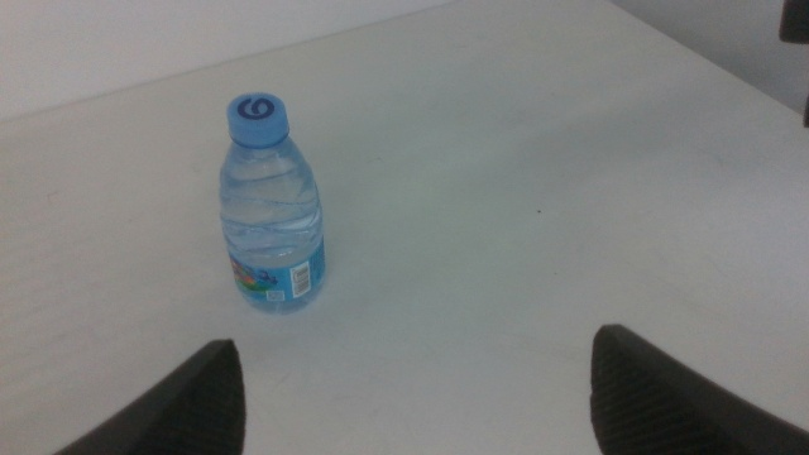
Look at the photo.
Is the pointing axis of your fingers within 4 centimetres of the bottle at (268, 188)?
No
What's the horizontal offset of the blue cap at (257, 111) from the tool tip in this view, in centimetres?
Left: 8.5 centimetres
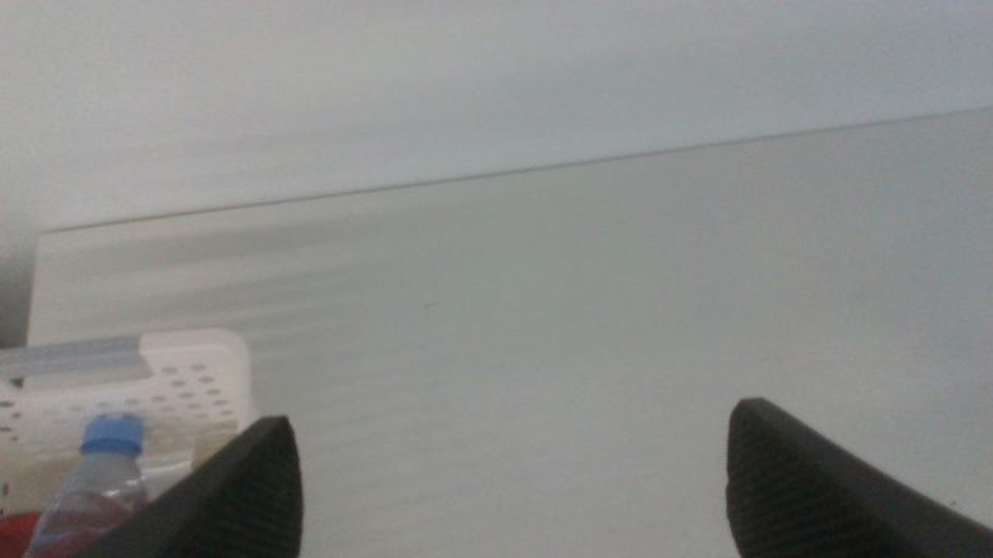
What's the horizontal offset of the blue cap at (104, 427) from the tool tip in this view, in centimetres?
Left: 23.8 centimetres
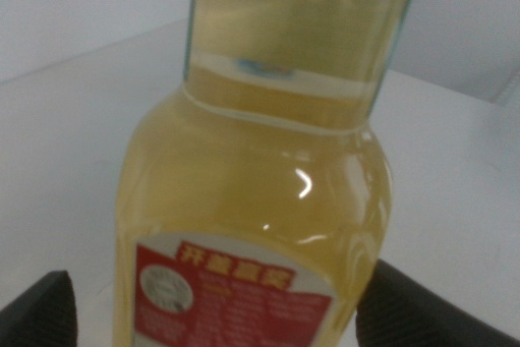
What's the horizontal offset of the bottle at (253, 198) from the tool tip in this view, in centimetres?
Right: 3.4 centimetres
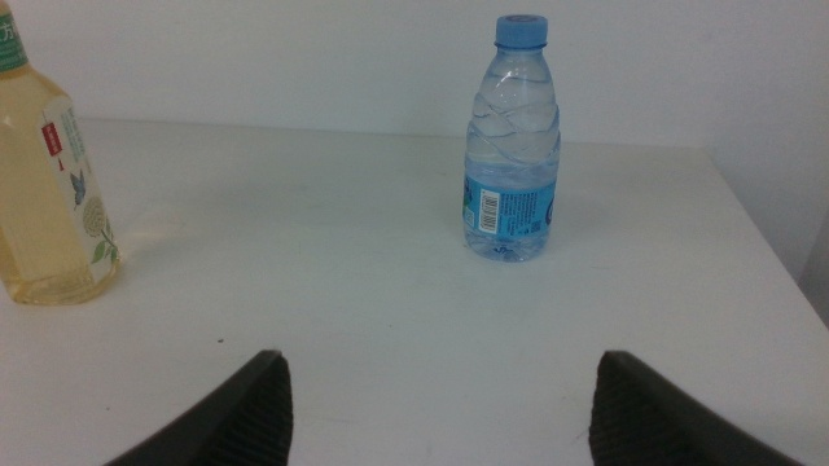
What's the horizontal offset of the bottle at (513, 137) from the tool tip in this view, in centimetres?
Right: 5.6 centimetres
